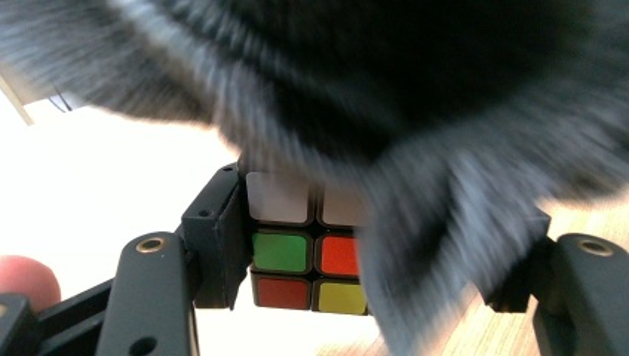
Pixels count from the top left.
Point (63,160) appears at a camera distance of 12.6 inches.
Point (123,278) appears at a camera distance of 2.4 inches.
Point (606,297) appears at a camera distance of 2.1 inches.
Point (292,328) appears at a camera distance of 6.9 inches.
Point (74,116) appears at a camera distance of 15.6 inches.
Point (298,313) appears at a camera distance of 7.2 inches.
